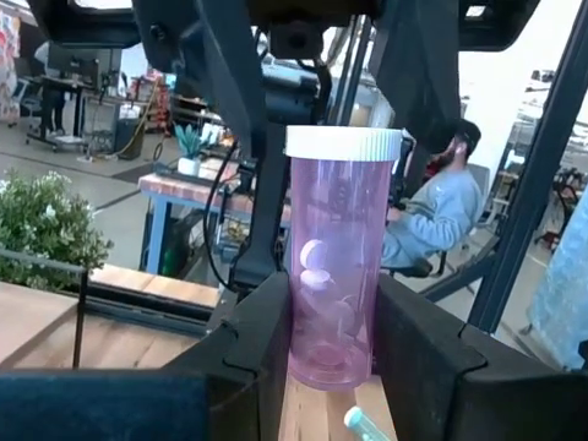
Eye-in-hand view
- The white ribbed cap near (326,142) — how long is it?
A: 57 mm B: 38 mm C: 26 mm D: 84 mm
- C: 26 mm
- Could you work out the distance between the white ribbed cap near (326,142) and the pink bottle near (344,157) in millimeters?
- 5 mm
